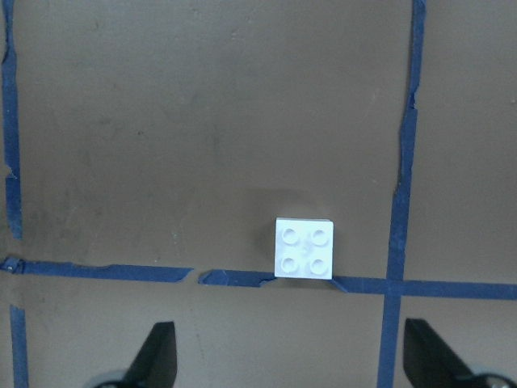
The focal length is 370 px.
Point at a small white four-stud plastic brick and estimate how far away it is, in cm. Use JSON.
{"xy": [304, 242], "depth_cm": 20.6}
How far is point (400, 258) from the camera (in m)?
0.22
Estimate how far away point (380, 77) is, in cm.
21.2
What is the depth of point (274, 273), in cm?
22.8
